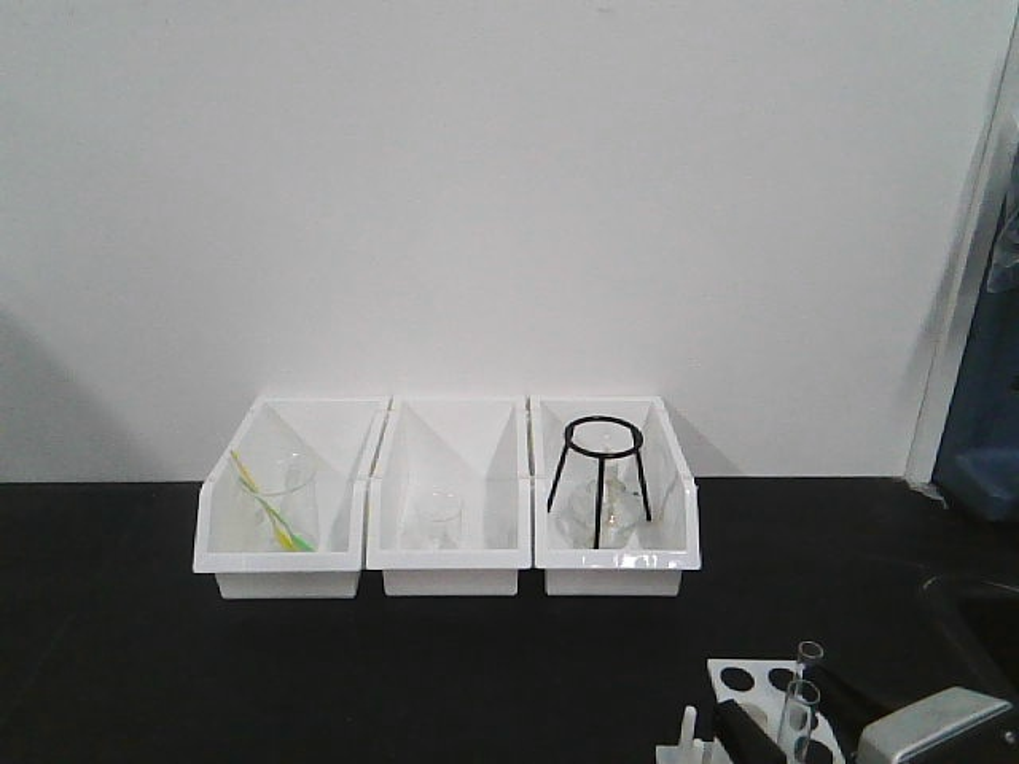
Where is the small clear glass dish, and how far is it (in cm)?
(445, 497), 92.2 cm
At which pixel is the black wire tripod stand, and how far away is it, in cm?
(599, 456), 92.3 cm
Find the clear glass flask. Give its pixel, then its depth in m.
(621, 495), 0.826 m
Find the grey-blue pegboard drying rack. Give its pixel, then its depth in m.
(978, 463), 0.901 m
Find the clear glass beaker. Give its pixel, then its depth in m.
(285, 478), 0.922 m
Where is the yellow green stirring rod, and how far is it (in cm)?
(288, 540), 83.2 cm
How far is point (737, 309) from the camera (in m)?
0.87
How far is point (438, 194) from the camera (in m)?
0.82
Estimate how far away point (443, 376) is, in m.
0.91
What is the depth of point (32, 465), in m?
0.94
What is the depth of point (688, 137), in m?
0.80
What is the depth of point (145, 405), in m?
0.92
